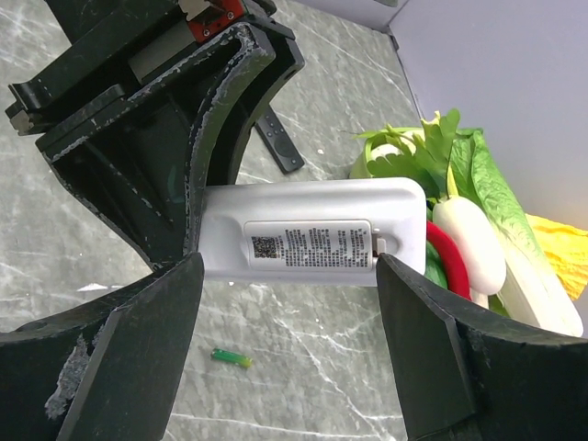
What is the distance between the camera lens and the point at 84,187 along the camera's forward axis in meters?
0.150

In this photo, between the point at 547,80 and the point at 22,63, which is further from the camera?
the point at 547,80

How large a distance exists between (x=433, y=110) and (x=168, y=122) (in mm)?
726

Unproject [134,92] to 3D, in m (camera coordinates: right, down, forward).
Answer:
(-0.060, -0.045, 0.129)

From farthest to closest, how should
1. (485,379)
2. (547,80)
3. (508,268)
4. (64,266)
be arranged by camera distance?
1. (547,80)
2. (508,268)
3. (64,266)
4. (485,379)

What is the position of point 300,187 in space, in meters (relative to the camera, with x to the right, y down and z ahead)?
(0.000, -0.014, 0.161)

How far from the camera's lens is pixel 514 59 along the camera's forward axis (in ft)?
1.991

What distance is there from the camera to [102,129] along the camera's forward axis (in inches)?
5.20

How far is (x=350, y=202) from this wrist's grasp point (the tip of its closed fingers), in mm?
36

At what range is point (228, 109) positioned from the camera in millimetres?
134

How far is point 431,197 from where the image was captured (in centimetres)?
44.0

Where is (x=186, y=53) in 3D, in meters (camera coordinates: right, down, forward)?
(-0.039, -0.056, 0.122)

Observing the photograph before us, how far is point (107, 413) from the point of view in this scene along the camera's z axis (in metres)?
0.079

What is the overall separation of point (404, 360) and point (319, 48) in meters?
0.657

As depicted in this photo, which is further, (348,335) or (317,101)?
(317,101)

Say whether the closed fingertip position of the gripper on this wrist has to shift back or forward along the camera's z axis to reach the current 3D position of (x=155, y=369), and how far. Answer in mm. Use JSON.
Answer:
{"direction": "back", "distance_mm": 46}

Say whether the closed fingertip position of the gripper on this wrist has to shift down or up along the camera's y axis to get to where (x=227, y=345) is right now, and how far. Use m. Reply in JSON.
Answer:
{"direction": "down", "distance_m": 0.119}

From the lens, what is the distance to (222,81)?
0.118 meters

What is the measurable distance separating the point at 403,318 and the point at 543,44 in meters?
0.658

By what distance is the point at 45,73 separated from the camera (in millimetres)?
127

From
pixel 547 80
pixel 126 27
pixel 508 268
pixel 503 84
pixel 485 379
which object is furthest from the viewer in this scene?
pixel 503 84

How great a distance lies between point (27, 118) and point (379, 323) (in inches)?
18.36

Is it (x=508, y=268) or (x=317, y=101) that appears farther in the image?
(x=317, y=101)

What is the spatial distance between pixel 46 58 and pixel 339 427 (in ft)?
1.762

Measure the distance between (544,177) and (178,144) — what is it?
2.017ft

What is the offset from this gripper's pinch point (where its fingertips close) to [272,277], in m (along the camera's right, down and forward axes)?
(-0.008, 0.009, 0.019)

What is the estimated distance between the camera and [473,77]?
2.206 ft
